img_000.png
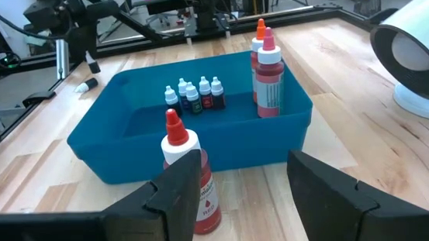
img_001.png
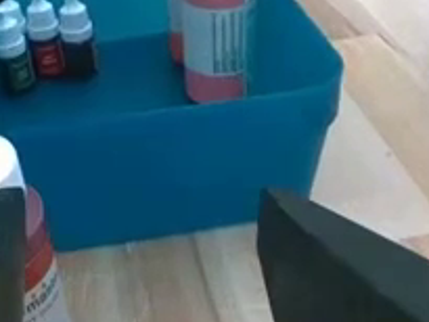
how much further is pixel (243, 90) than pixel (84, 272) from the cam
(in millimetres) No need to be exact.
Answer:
76 millimetres
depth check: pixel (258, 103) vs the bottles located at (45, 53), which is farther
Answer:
the bottles located at (45, 53)
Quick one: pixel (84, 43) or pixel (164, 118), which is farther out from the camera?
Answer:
pixel (84, 43)
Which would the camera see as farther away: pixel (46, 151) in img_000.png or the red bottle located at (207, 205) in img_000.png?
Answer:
pixel (46, 151) in img_000.png
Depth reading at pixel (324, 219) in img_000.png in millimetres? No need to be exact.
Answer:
76 millimetres
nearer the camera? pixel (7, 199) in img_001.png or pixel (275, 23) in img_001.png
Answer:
pixel (7, 199) in img_001.png
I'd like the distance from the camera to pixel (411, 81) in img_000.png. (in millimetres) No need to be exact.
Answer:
302 millimetres
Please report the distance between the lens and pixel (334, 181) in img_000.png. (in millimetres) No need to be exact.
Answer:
75 millimetres
